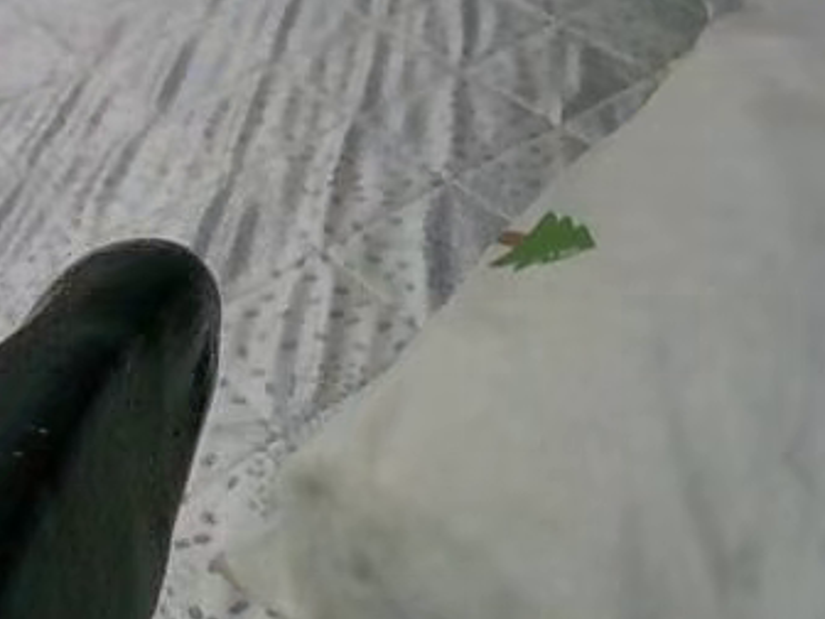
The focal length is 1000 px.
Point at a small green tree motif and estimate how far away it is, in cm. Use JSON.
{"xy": [553, 237], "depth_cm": 41.1}
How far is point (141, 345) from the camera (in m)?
0.081
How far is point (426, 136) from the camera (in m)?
0.659
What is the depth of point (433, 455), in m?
0.344
